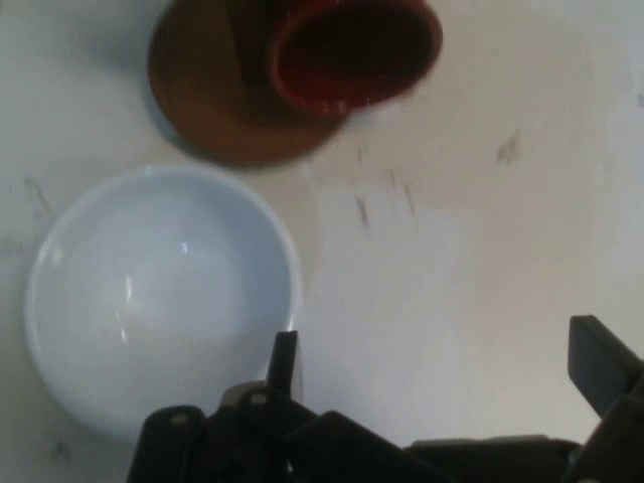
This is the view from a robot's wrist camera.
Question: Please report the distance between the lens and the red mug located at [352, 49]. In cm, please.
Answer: Approx. 38.8 cm.

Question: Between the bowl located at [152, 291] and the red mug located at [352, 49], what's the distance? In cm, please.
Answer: Approx. 19.7 cm.

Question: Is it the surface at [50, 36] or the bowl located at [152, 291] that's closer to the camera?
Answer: The bowl located at [152, 291].

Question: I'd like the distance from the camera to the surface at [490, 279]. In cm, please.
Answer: Approx. 40.0 cm.

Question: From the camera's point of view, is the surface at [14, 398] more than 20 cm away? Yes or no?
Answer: Yes.

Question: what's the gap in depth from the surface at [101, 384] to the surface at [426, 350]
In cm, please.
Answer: Approx. 5.5 cm.

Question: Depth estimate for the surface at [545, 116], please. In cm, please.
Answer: Approx. 43.6 cm.

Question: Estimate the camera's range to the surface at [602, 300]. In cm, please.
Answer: Approx. 40.0 cm.

